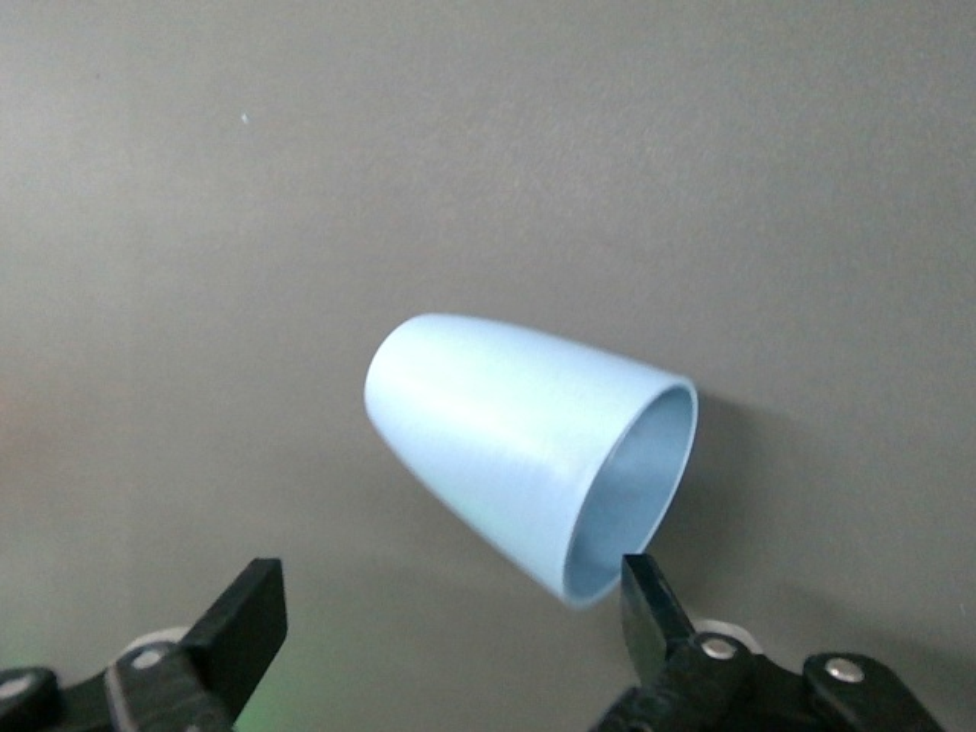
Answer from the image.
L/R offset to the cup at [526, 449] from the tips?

Right 2.0 centimetres

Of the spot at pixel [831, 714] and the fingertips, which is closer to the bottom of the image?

The spot at pixel [831, 714]

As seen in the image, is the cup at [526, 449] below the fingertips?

No

